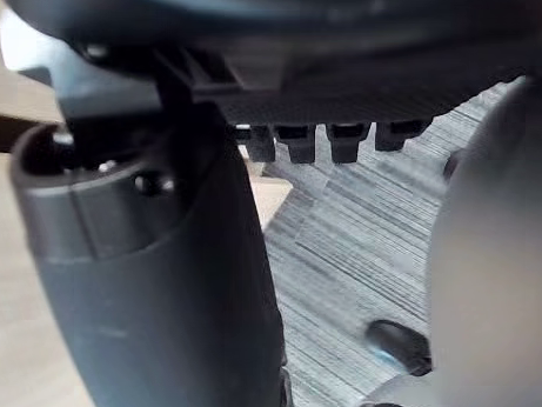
**Question:** Which is the more faraway one, the spot at pixel (321, 222) or the spot at pixel (539, 378)?
**Answer:** the spot at pixel (321, 222)

**Question:** In the actual world, the spot at pixel (379, 191) is how far from the spot at pixel (470, 354)?
**Answer:** 54.8 centimeters

**Question:** Which one is closer to the lens, the spot at pixel (135, 251) or the spot at pixel (470, 354), in this image?
**Answer:** the spot at pixel (135, 251)

**Question:** Is the spot at pixel (336, 309) nearer to the point the photo was taken from than the spot at pixel (455, 329)? Yes or no?
**Answer:** no

**Question:** How far away does the spot at pixel (379, 191) sit from the point where this was shot?
**Answer:** 60.5 centimeters

**Question:** How long would a straight line from the spot at pixel (321, 222) to the spot at pixel (455, 329) be?
**Answer:** 56.4 centimeters

